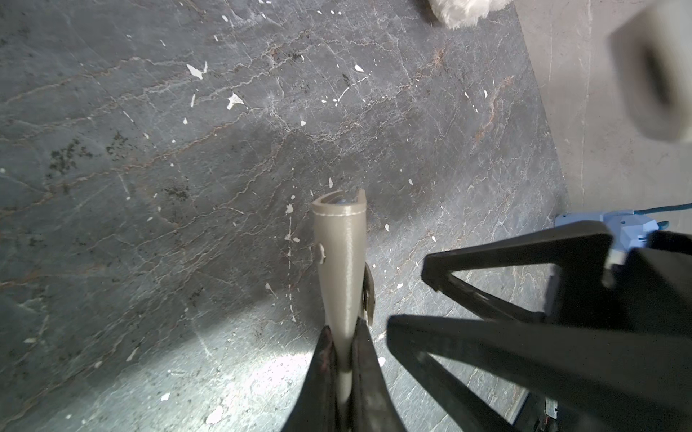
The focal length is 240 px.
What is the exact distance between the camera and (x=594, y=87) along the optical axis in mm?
403

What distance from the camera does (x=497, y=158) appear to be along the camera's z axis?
0.32 meters

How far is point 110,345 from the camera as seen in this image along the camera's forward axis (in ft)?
0.37

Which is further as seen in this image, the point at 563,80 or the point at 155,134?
the point at 563,80

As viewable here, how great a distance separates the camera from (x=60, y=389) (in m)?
0.10

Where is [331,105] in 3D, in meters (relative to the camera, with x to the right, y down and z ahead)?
(-0.011, -0.075, 0.192)

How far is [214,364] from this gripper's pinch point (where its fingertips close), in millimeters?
85

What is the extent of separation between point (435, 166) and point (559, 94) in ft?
1.25

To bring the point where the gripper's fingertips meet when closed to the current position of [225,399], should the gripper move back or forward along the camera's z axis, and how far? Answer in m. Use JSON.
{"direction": "forward", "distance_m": 0.037}

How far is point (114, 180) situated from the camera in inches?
4.70

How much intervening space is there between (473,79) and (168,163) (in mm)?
342

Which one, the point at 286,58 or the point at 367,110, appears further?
the point at 367,110

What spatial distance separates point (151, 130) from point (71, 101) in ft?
0.10

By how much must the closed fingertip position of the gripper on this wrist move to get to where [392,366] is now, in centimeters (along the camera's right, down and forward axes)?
(3.7, 6.9, 9.7)

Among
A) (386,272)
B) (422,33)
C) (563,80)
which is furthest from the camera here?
(563,80)

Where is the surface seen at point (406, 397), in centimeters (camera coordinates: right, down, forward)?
(5.0, 14.5, 19.6)

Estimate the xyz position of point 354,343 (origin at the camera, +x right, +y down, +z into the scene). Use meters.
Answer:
(0.003, 0.044, 0.083)

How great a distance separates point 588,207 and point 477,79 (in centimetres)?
35.1

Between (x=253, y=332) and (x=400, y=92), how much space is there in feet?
0.74

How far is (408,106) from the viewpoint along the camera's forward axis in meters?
0.24

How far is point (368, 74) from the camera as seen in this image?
0.22 metres

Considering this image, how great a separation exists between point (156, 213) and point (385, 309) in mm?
166

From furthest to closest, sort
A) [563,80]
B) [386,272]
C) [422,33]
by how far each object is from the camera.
[563,80], [422,33], [386,272]

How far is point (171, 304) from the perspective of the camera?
0.12m

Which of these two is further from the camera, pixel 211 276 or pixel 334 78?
pixel 334 78

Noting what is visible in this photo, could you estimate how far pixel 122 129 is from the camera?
0.12m

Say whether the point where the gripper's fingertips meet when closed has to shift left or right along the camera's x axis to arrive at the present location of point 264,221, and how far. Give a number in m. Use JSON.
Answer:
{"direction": "left", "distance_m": 0.052}
